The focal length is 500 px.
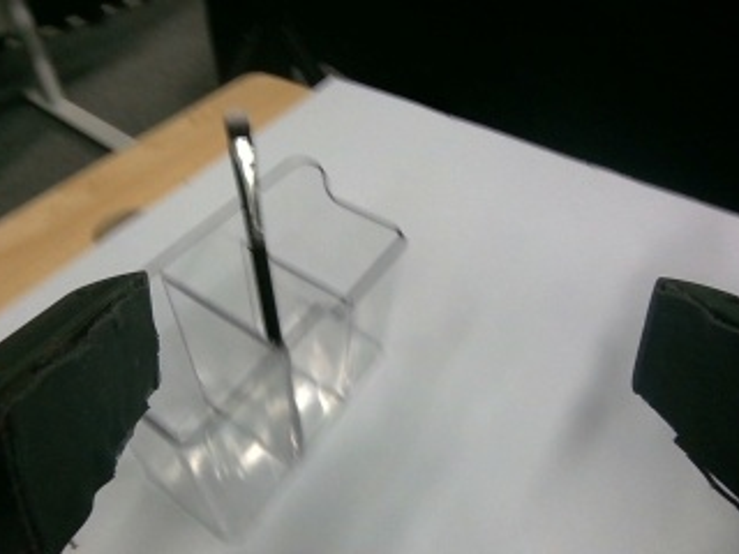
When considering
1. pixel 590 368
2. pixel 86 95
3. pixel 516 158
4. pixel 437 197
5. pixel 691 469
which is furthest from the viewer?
pixel 86 95

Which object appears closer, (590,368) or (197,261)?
(197,261)

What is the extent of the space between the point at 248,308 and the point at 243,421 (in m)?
0.074

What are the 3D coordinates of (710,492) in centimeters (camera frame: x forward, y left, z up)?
(24.1, -16.0, -10.2)

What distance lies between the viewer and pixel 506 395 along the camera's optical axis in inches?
10.56

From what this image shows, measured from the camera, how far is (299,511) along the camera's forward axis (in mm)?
222

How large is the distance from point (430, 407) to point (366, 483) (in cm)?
5.2

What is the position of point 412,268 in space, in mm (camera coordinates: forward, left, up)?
(324, -27, 5)

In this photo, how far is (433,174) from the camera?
39.0 cm

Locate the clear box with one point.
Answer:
[264,347]

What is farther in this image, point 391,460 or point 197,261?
point 391,460

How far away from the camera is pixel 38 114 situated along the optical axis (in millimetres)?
1509

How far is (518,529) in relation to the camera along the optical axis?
22.4cm

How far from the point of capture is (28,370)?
59 millimetres

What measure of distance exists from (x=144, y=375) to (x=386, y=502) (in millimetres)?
174

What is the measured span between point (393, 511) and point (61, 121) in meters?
1.692

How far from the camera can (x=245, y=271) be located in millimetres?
218

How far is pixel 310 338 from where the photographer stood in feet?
0.585
